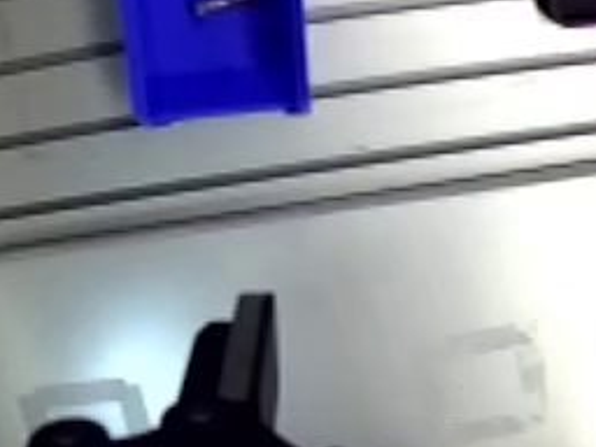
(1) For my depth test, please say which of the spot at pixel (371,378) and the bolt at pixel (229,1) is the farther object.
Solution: The spot at pixel (371,378)
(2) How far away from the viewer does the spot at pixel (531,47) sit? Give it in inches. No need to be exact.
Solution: 22 in
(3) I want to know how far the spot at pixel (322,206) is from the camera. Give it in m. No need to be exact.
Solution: 0.60 m
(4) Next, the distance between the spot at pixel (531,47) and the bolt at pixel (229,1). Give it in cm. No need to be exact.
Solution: 20 cm
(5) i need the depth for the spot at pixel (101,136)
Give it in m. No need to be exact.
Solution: 0.58 m
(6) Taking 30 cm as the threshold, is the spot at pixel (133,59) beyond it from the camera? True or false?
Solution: True
